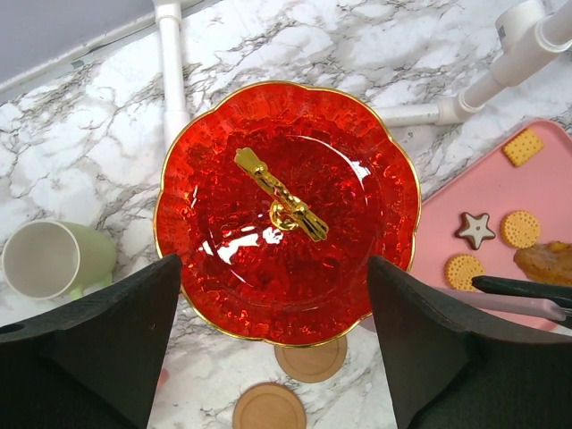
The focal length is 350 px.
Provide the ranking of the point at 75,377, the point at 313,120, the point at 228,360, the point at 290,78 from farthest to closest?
the point at 290,78, the point at 228,360, the point at 313,120, the point at 75,377

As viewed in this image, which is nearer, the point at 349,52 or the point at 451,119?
the point at 451,119

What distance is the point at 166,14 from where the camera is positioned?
455mm

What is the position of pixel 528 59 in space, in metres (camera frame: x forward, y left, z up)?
(0.309, -0.214, 0.142)

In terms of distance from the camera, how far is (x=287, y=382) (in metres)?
0.437

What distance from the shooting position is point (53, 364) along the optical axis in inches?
2.71

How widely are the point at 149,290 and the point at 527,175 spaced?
50.0 centimetres

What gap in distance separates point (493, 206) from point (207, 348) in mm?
410

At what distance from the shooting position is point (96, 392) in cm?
8.4

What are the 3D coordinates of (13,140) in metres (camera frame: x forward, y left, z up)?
(0.470, 0.373, 0.106)

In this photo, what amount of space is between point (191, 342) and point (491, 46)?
1.842 ft

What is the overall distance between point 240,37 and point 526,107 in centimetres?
39.9

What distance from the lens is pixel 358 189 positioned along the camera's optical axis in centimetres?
22.6

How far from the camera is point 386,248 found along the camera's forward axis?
213 mm

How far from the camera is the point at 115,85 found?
476 millimetres

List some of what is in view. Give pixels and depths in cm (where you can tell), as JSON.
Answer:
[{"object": "stand", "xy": [286, 134], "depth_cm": 22.9}, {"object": "gold finial", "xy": [284, 211]}]

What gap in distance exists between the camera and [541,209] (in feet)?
1.478
